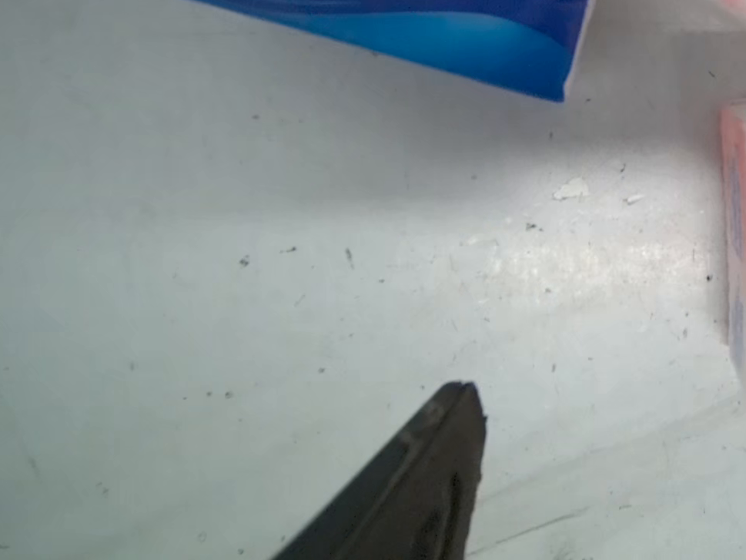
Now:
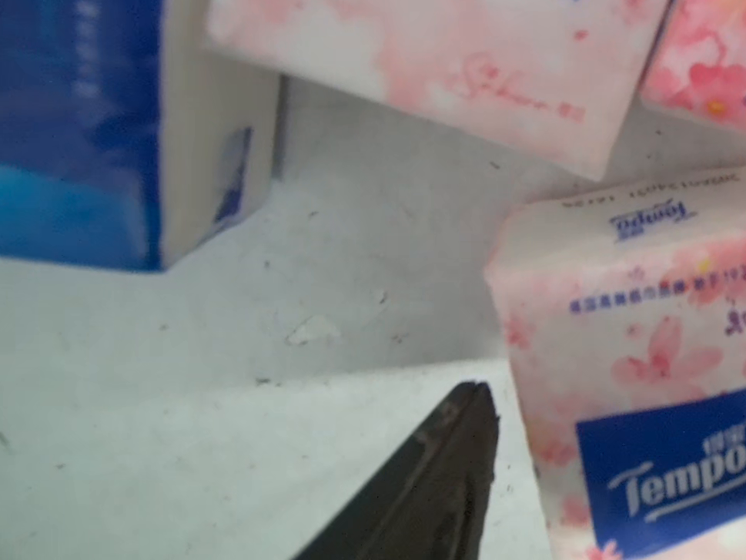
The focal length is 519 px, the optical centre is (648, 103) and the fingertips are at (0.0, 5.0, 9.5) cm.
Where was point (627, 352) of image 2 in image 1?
out of view
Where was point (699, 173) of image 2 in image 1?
out of view
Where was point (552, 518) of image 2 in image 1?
out of view
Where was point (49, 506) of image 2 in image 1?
[368, 312]
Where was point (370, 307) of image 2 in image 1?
[613, 175]
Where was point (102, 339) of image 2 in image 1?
[432, 181]
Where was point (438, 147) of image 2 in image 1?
[676, 60]
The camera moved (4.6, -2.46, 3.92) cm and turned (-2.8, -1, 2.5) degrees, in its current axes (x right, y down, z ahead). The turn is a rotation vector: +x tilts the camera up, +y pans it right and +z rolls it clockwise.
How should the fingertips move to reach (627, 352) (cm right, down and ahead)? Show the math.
In image 1: out of view, so can't triangulate
Estimated depth ≈ 7.0 cm
Right of the camera ≈ -0.3 cm
Down from the camera ≈ 3.1 cm
Offset = (right, down, depth) - fingertips = (-0.3, 3.1, 7.0) - (0.0, 5.0, 9.5) = (-0.3, -1.9, -2.5) cm
Between the fingers? no
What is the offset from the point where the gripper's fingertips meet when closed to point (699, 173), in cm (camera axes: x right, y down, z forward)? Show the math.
In image 1: out of view, so can't triangulate
Estimated depth ≈ 9.7 cm
Right of the camera = (x - centre x) · depth / focal length = (699 - 648) · 9.7 / 519 = 1.0 cm
Down from the camera = (y - centre y) · depth / focal length = (173 - 103) · 9.7 / 519 = 1.3 cm
Offset = (right, down, depth) - fingertips = (1.0, 1.3, 9.7) - (0.0, 5.0, 9.5) = (1.0, -3.7, 0.2) cm
Between the fingers? no
